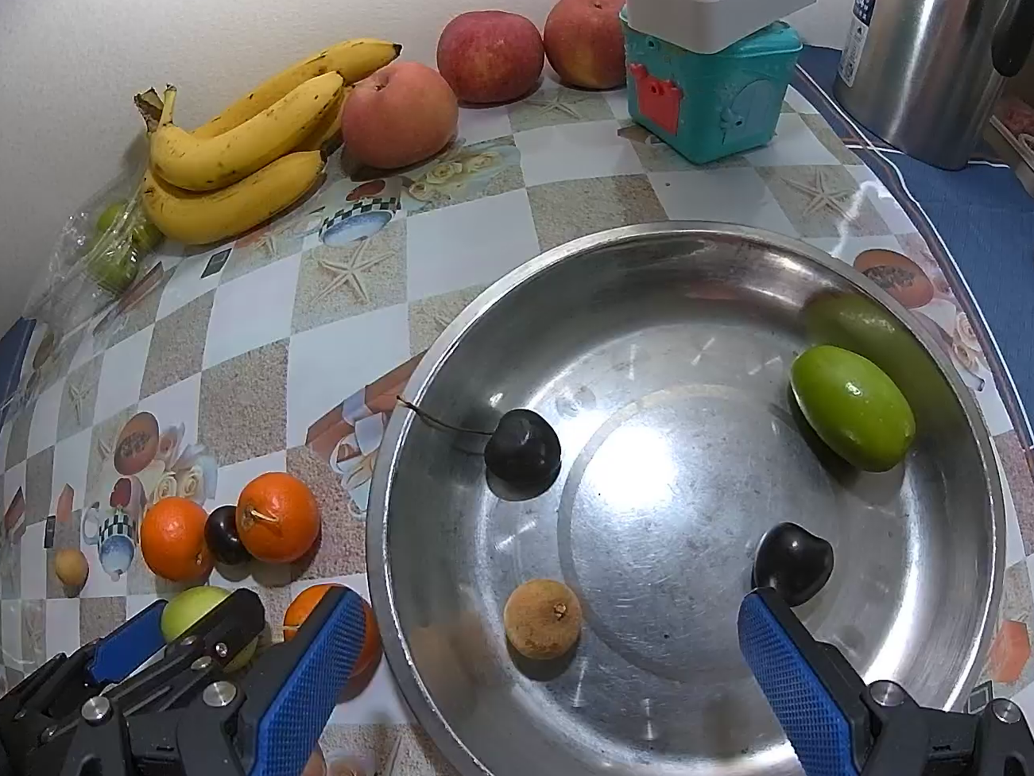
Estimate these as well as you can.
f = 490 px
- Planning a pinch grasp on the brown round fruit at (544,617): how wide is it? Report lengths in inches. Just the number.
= 1.0
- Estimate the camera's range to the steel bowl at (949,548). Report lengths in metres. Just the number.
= 0.144
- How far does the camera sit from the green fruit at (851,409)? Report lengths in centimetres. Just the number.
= 15.2
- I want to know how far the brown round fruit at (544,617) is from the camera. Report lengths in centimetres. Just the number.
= 15.1
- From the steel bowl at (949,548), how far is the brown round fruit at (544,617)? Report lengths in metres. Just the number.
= 0.163
